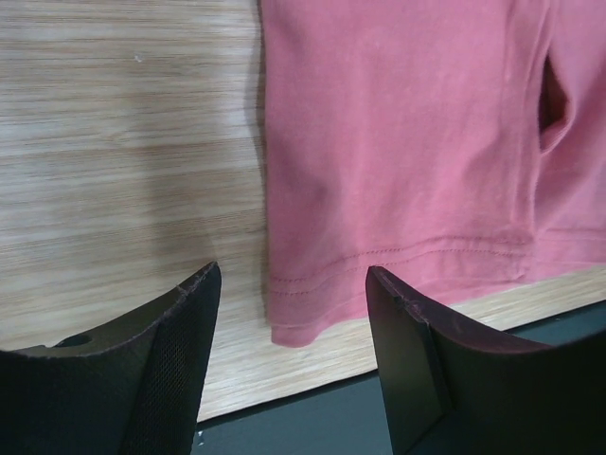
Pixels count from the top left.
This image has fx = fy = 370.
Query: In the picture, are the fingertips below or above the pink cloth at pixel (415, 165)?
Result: Below
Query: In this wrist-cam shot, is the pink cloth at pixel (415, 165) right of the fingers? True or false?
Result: True
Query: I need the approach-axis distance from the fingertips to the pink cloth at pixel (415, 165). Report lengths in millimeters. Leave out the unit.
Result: 45
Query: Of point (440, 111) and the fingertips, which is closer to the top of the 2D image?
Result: Point (440, 111)
